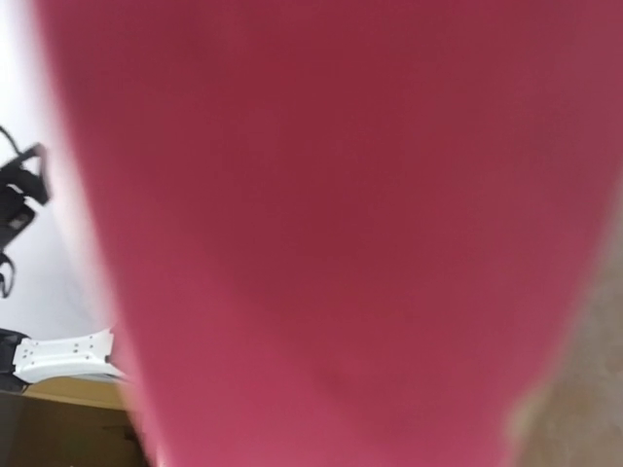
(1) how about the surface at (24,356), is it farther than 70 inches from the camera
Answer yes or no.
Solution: No.
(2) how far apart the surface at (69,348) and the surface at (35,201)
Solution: Approx. 12.7 inches.
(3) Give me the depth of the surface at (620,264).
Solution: Approx. 5.8 inches.
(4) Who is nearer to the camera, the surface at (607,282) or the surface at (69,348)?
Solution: The surface at (607,282).
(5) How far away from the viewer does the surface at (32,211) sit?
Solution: Approx. 20.2 inches.
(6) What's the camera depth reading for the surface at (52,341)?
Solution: Approx. 30.4 inches.
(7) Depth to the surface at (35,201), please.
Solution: Approx. 20.7 inches.
